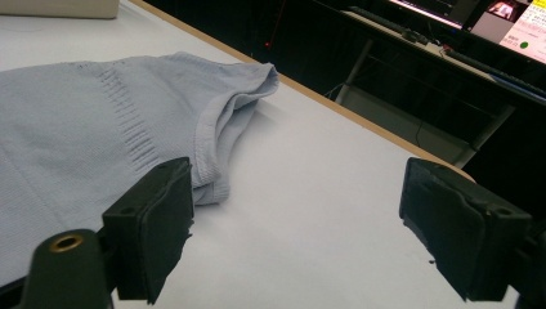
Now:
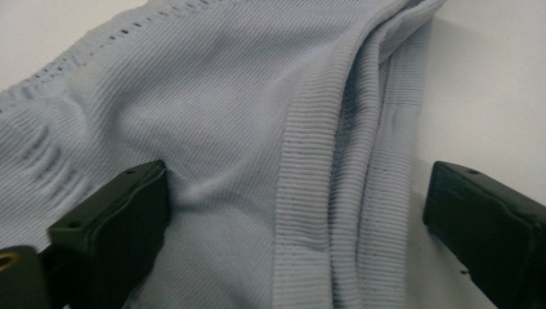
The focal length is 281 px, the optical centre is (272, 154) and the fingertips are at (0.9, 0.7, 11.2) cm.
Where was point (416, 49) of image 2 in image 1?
[244, 113]
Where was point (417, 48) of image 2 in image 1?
[245, 112]
